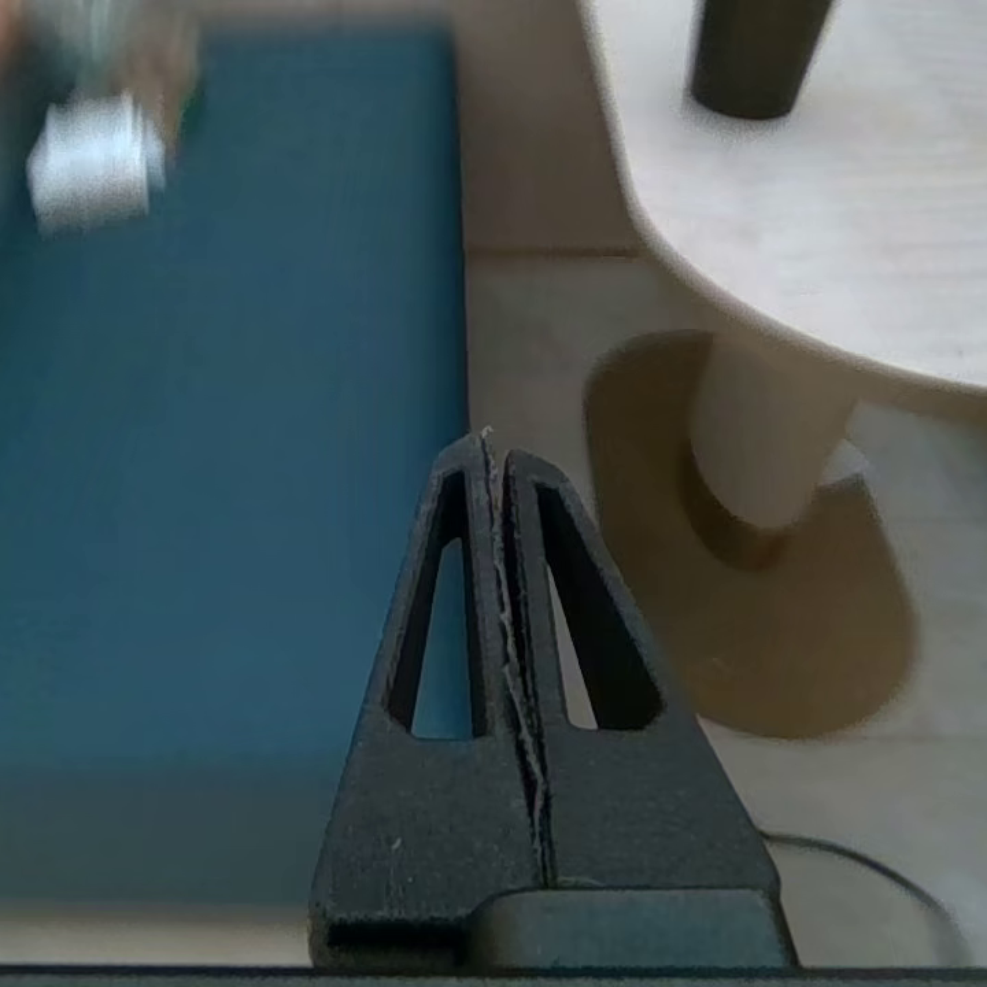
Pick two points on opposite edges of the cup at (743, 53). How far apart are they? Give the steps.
Real size ≈ 6.1 cm
Edges: (696, 46), (810, 63)
Size in pixels = √((810 - 696)² + (63 - 46)²) = 115 px
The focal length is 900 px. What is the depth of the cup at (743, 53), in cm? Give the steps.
Distance from the camera = focal length × real size / size in pixels = 900 × 6.1 / 115 = 47.7 cm
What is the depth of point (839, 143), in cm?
48.1
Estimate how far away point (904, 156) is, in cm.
47.1
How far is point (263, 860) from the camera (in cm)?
74.6
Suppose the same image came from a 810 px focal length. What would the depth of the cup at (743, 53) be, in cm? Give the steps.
Distance from the camera = focal length × real size / size in pixels = 810 × 6.1 / 115 = 43.0 cm
